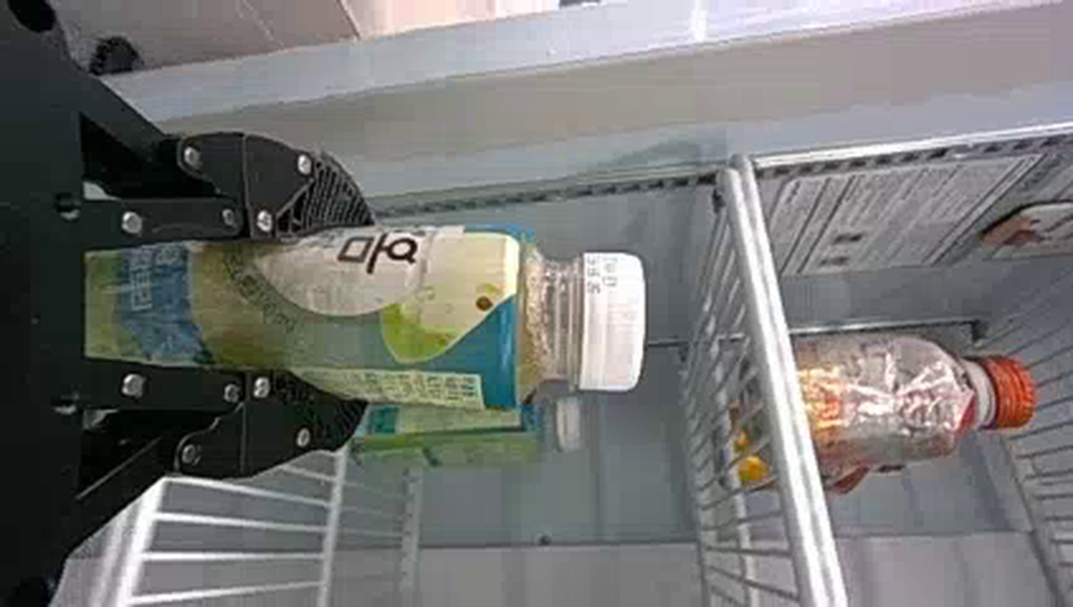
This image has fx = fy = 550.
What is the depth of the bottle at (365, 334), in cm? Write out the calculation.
Actual size ≈ 4.7 cm
Opposite edges: (365, 228), (365, 398)
Size in the image = 398 - 228 = 170 px
Distance from the camera = focal length · actual size / size in the image = 550 · 4.7 / 170 = 15.2 cm
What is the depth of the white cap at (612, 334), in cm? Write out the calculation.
Actual size ≈ 3.8 cm
Opposite edges: (611, 390), (614, 254)
Size in the image = √((614 - 611)² + (390 - 254)²) = 136 px
Distance from the camera = focal length · actual size / size in the image = 550 · 3.8 / 136 = 15.4 cm
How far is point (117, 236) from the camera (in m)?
0.098
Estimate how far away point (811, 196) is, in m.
0.340
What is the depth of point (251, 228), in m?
0.135
